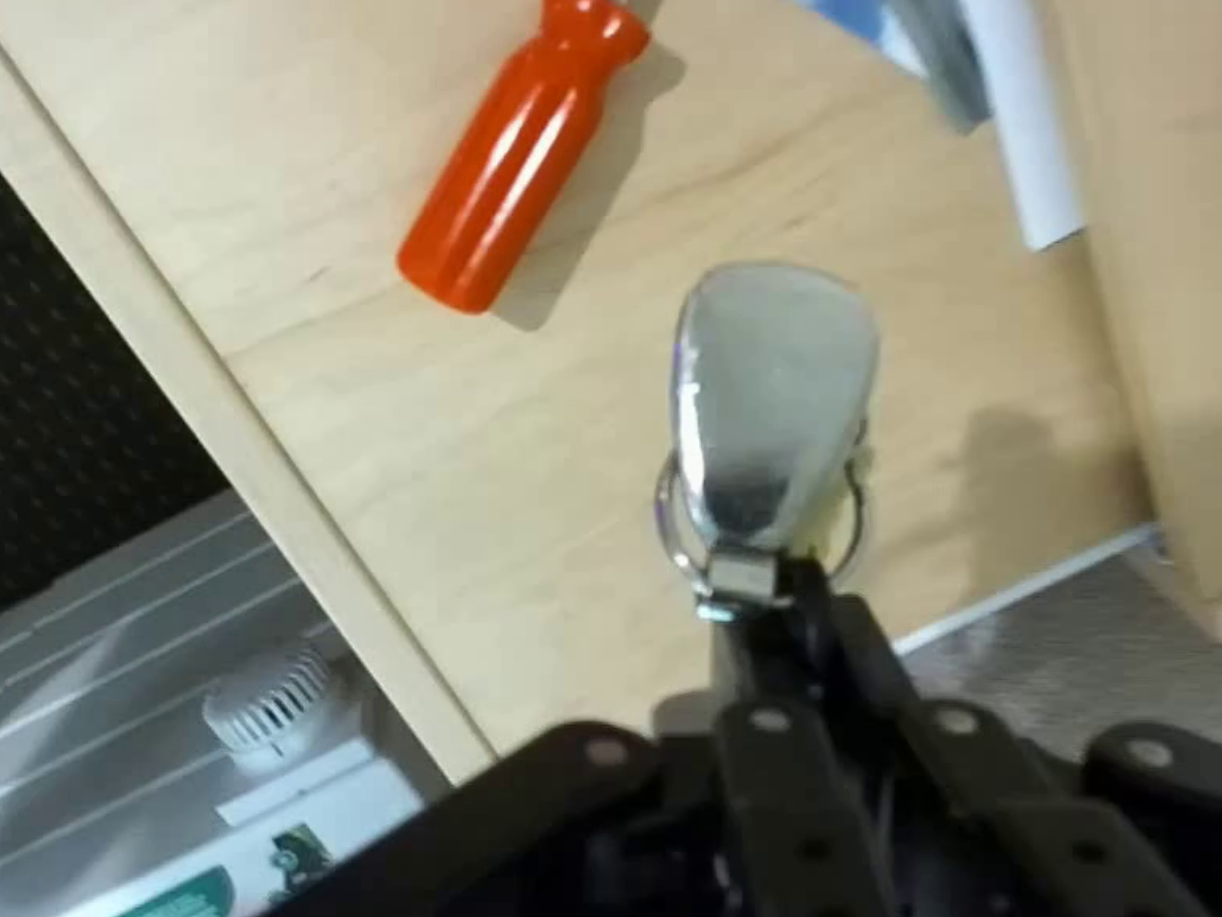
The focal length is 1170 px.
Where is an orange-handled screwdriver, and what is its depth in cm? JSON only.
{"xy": [536, 118], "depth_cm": 30.5}
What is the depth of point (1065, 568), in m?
0.42
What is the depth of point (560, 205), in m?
0.34
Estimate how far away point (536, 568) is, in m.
0.40
